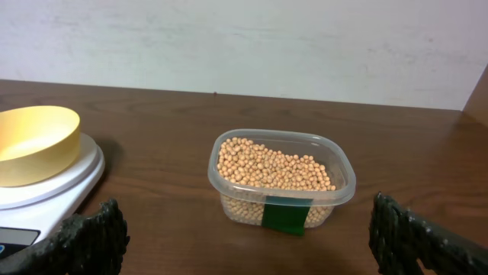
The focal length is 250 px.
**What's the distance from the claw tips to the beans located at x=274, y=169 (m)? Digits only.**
0.197

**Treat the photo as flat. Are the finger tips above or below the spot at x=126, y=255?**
above

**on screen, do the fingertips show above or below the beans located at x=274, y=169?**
below

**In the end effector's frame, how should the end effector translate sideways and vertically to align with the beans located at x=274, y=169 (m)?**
0.037 right, 0.084 down

